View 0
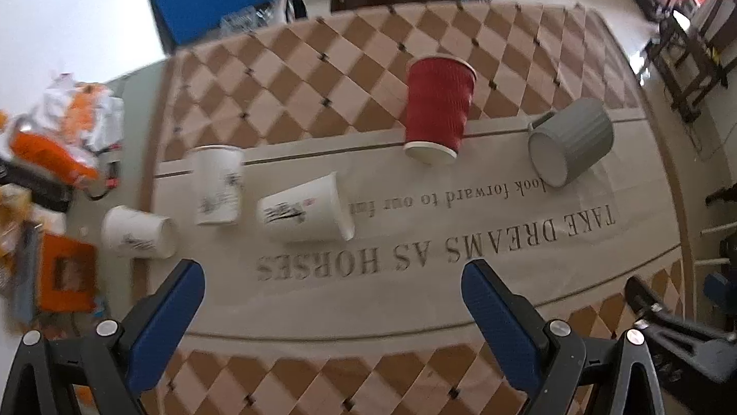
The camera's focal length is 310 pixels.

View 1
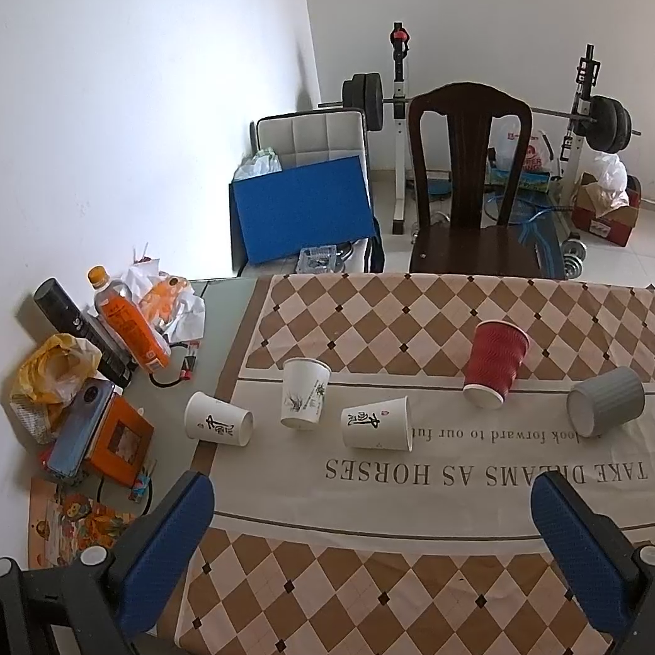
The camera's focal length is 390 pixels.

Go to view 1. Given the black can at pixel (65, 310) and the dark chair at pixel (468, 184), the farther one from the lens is the dark chair.
